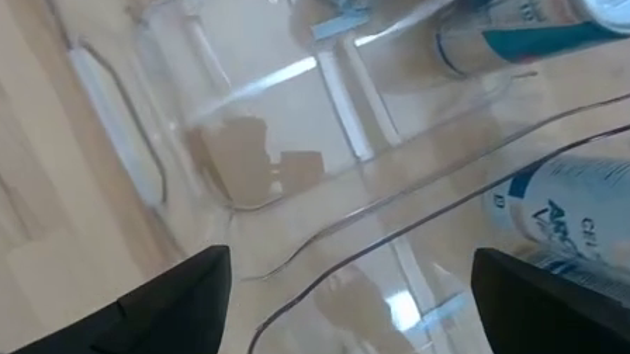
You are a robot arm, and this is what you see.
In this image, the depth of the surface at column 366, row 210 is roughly 31cm.
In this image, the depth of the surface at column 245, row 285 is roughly 30cm.
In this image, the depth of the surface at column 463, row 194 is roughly 32cm.
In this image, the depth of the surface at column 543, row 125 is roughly 33cm.
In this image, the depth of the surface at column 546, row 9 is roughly 19cm.
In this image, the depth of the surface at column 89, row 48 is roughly 27cm.
